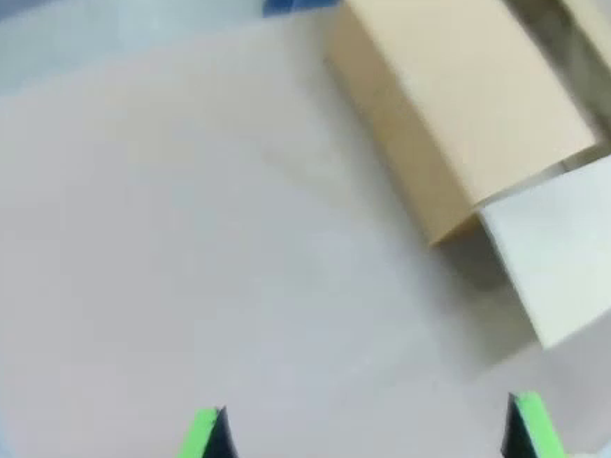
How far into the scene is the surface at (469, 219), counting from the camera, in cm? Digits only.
42.4

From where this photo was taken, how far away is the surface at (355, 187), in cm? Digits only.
49.7

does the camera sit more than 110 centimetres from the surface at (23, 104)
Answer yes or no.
No

